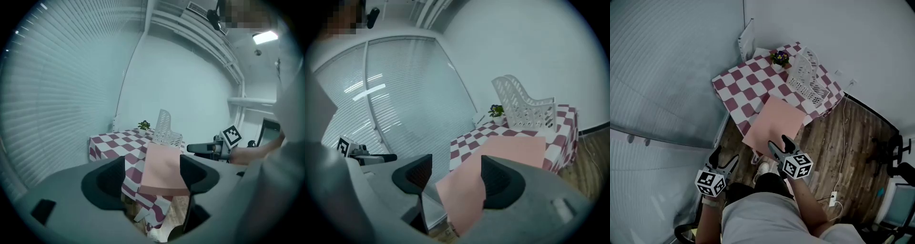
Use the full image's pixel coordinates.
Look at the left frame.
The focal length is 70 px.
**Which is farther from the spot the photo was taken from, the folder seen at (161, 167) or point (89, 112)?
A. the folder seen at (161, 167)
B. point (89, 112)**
B

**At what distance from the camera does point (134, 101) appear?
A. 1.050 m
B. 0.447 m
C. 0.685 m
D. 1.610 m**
A

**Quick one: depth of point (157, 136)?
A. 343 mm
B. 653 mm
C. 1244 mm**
B

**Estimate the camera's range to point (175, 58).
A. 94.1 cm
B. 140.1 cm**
A

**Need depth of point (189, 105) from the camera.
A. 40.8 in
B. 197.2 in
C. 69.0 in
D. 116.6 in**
A

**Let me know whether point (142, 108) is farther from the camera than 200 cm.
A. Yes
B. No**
B

